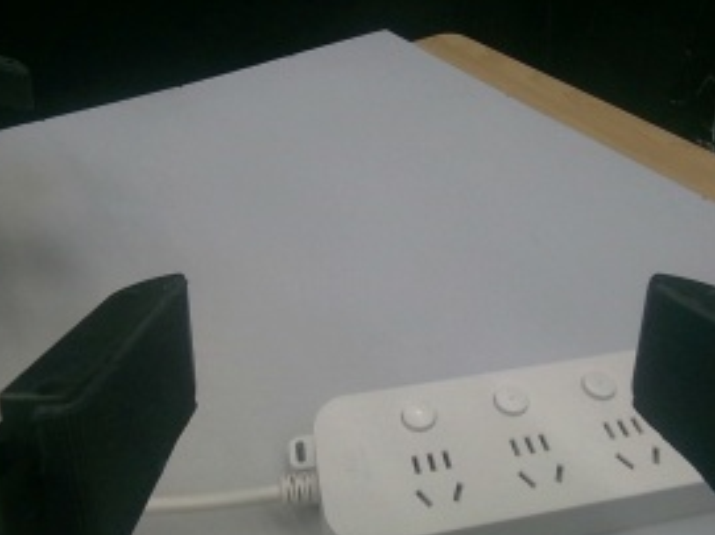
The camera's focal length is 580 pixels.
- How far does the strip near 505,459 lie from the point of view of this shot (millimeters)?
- 234 millimeters.
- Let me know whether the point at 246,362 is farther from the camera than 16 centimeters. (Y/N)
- Y.
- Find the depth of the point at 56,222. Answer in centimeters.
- 39.8 centimeters.
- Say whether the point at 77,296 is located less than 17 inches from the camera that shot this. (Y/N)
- Y.
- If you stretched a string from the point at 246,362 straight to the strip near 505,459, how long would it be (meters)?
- 0.145 meters.
